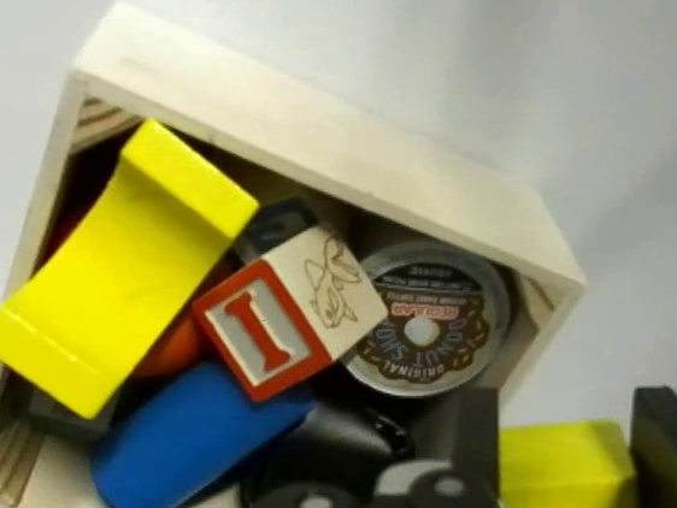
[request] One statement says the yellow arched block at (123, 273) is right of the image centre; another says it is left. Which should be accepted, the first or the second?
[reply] The second.
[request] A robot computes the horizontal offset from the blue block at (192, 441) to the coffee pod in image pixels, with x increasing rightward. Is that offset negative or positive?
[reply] Positive.
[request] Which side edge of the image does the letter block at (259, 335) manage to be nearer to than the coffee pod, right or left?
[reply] Left.
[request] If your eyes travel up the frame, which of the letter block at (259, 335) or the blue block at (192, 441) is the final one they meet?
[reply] The letter block.
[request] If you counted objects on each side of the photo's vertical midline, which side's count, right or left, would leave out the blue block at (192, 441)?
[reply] Right.
